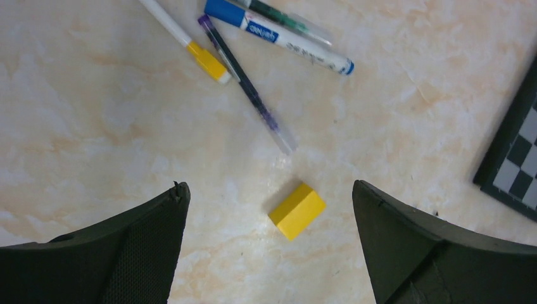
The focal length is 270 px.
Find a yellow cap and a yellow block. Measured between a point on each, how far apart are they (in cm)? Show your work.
Yellow cap: pixel (206, 60), depth ≈ 22.0 cm
Yellow block: pixel (301, 208), depth ≈ 25.8 cm
Gap across the image ≈ 15.0 cm
Depth gap = 25.8 - 22.0 = 3.8 cm
Distance = √(gap across the image² + depth gap²) = √(15.0² + 3.8²) = 15.5 cm
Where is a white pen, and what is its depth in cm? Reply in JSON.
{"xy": [235, 14], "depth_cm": 21.8}
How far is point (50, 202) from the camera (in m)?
0.214
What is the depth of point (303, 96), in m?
0.264
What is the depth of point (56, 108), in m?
0.204
